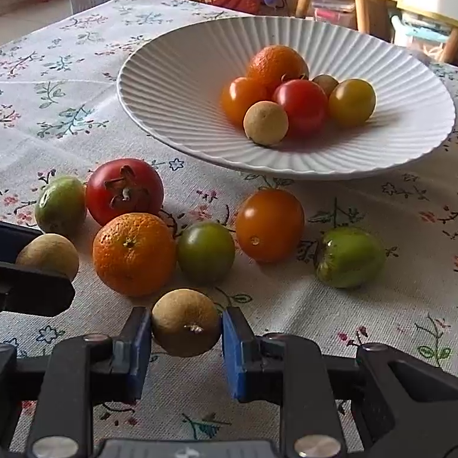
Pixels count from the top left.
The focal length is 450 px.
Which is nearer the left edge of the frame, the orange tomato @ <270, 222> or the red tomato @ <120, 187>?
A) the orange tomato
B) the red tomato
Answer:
B)
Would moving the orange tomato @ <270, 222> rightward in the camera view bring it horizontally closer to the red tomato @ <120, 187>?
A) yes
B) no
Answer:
B)
